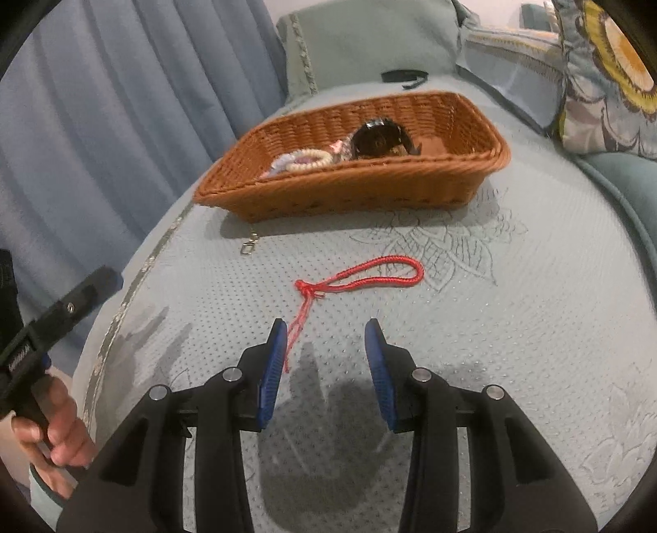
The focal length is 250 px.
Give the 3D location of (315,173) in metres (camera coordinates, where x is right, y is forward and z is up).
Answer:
(-0.008, 0.170, 0.066)

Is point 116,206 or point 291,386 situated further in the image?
point 116,206

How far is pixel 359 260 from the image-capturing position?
0.609 ft

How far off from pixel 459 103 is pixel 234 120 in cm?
75.3

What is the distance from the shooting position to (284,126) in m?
0.312

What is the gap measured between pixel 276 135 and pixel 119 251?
1.390 feet

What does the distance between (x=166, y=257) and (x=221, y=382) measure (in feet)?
0.943

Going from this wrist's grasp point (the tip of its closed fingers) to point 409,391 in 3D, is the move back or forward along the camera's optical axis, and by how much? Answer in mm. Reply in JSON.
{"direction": "back", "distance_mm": 58}

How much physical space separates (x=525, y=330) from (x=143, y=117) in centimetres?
80.1

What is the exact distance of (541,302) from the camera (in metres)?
0.119

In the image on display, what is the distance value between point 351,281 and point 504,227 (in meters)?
0.132

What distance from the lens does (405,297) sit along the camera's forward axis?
0.155 m

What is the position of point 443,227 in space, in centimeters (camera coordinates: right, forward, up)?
(9.1, 18.3, 3.1)

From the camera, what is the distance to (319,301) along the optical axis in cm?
17.2

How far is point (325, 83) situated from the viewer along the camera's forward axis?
34.06 inches

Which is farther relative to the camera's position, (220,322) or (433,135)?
(433,135)

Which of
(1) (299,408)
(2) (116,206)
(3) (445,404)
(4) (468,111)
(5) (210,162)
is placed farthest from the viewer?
(5) (210,162)

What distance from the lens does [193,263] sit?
0.255m

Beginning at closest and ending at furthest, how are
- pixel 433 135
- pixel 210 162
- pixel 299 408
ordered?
pixel 299 408 → pixel 433 135 → pixel 210 162

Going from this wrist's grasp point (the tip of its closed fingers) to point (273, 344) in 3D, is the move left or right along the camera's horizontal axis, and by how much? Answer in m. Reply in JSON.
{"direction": "left", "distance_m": 0.023}

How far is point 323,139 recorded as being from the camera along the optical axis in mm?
309

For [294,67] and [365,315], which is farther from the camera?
[294,67]

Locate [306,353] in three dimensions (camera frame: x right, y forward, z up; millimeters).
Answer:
(-13, 150, -54)

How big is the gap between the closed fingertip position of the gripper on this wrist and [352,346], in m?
0.023

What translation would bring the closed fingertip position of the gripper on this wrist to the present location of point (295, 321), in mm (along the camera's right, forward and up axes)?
(-23, 39, 0)

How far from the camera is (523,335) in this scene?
113 mm

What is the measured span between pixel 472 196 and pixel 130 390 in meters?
0.355
